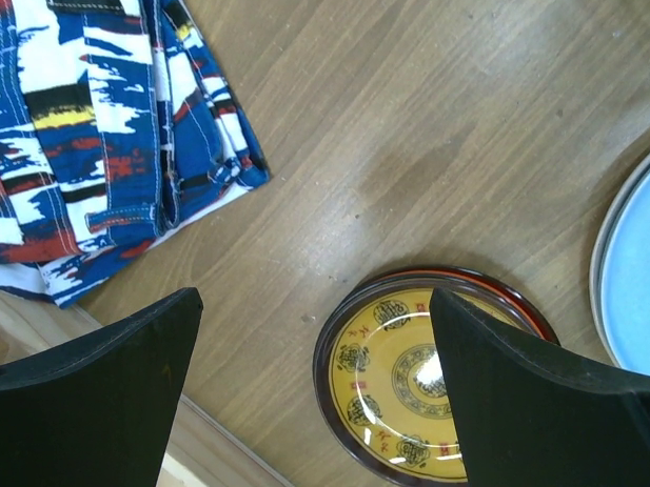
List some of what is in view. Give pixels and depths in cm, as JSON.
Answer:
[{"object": "dark plate", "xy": [392, 379], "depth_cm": 27.7}]

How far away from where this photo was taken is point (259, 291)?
31.7 centimetres

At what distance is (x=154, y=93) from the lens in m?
0.277

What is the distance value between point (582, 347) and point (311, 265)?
0.611ft

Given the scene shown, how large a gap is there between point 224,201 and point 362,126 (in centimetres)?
11.3

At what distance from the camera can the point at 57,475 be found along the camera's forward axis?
0.245ft

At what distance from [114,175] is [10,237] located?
0.101 meters

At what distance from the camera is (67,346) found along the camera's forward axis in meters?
0.093

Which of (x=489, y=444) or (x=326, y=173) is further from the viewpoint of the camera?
(x=326, y=173)

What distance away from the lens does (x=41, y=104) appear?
271 millimetres

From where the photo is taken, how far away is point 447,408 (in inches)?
10.64

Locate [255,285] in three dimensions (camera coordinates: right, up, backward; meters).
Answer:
(-0.053, -0.032, -0.317)

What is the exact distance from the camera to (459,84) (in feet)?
0.798

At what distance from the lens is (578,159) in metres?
0.235

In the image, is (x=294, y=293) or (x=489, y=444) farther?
(x=294, y=293)

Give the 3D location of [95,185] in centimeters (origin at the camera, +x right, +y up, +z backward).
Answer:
(-16.3, 4.1, -29.3)

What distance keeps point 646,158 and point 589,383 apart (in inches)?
8.27

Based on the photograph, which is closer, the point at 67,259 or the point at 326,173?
the point at 326,173
